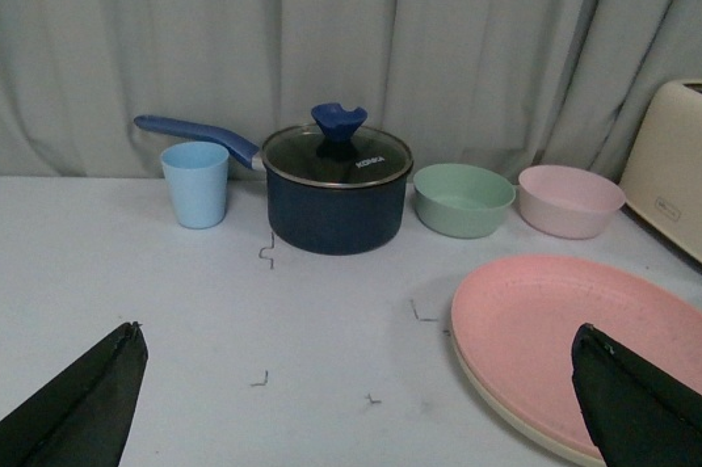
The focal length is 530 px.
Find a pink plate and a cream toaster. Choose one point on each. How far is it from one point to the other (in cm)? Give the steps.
Pink plate: pixel (520, 307), depth ≈ 48.4 cm
Cream toaster: pixel (672, 171), depth ≈ 58.8 cm
Offset in the image plane ≈ 25.7 cm
Depth offset = 58.8 - 48.4 = 10.4 cm
Distance = sqrt(offset in the image plane^2 + depth offset^2) = sqrt(25.7^2 + 10.4^2) = 27.7 cm
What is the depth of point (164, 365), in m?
0.438
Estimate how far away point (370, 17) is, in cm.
57.6
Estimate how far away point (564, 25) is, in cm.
57.1
